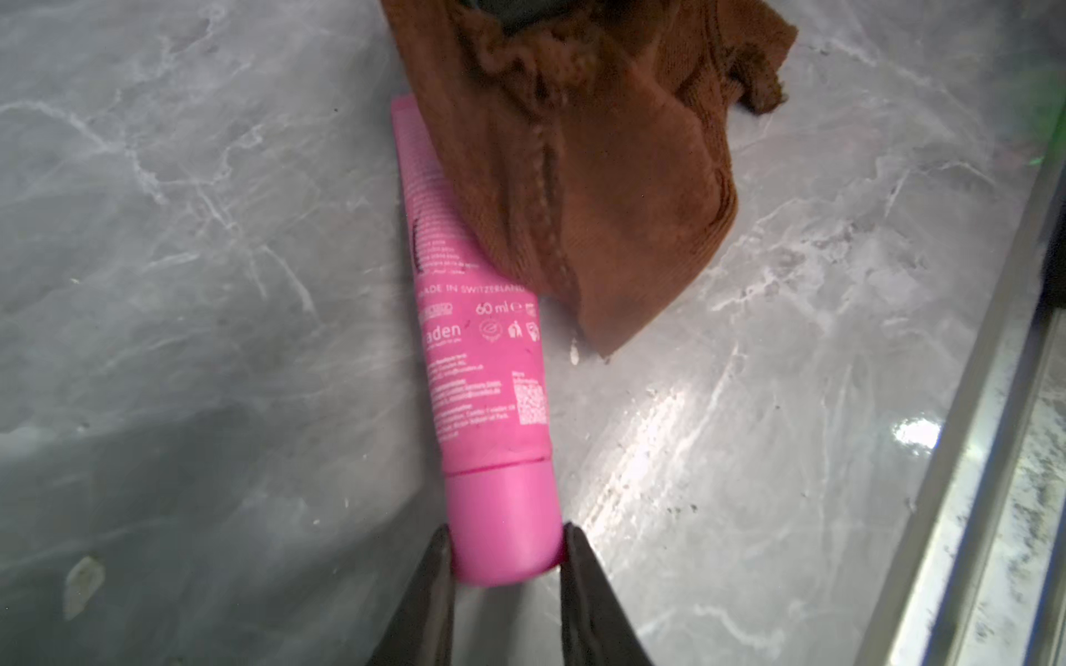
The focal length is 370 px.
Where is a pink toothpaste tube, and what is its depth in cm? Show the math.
Position in the image: (479, 315)
Edges: (423, 345), (539, 328)
Size in pixels = sqrt((539 - 423)**2 + (345 - 328)**2) = 117 px
True size ~ 3.4 cm
Depth = focal length * true size / size in pixels = 370 * 3.4 / 117 = 10.8 cm
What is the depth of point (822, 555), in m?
0.124
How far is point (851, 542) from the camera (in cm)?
12.6
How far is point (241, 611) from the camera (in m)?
0.100
